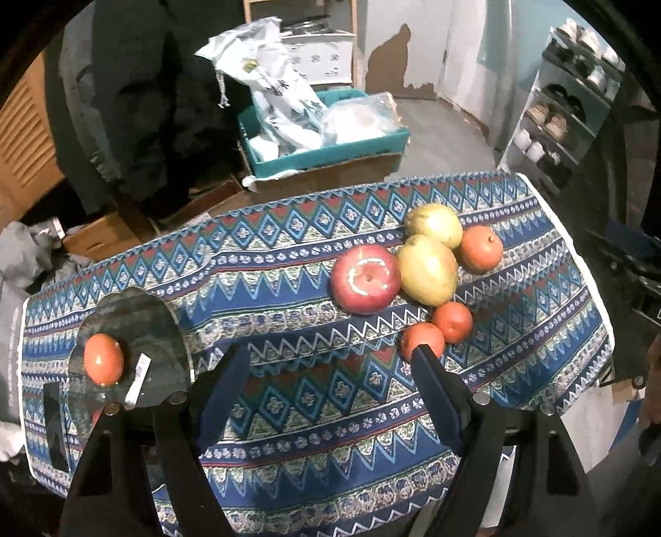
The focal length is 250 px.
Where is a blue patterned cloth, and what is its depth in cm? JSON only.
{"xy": [310, 405], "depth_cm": 22.0}
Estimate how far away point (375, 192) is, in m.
0.339
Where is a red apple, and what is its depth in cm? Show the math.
Position in the image: (366, 285)
Opposite edges: (361, 245), (368, 314)
Size in the image = sqrt((368 - 361)**2 + (314 - 245)**2) = 69 px
Physical size ~ 6.7 cm
Distance from the camera = focal length * physical size / size in the image = 250 * 6.7 / 69 = 24.3 cm
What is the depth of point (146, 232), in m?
0.712
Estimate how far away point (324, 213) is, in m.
0.325
